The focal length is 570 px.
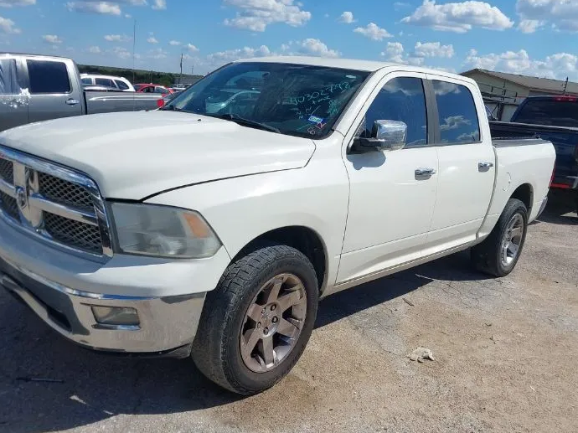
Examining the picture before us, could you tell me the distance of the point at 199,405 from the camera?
309 cm

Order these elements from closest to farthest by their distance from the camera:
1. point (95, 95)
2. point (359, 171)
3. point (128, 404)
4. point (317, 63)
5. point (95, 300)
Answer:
point (95, 300) < point (128, 404) < point (359, 171) < point (317, 63) < point (95, 95)

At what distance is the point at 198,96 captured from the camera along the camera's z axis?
445 centimetres

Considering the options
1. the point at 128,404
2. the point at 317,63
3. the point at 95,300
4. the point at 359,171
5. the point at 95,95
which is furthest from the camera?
the point at 95,95

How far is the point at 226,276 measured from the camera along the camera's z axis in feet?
9.36

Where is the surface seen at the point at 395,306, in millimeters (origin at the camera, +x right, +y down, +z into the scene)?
(895, 759, 4797)

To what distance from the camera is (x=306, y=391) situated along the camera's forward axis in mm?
3360

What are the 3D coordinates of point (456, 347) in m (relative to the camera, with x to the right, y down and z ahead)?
(1.22, 0.96, 4.18)

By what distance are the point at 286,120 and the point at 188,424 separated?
1948mm

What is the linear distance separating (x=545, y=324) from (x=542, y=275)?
150 cm

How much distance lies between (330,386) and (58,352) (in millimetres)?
1674

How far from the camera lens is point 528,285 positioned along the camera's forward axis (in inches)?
229

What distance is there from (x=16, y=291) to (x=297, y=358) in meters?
1.63

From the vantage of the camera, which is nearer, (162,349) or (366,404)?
(162,349)

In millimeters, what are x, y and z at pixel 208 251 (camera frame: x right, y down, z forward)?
(-389, 169, 2720)

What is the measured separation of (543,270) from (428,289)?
1.85m

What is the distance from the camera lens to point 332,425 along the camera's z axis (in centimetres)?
306

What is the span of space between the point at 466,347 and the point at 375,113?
1.84m

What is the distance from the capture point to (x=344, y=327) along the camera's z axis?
4.26 metres

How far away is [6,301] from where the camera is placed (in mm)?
4052

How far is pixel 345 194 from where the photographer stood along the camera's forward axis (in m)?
3.44

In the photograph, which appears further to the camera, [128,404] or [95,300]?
[128,404]
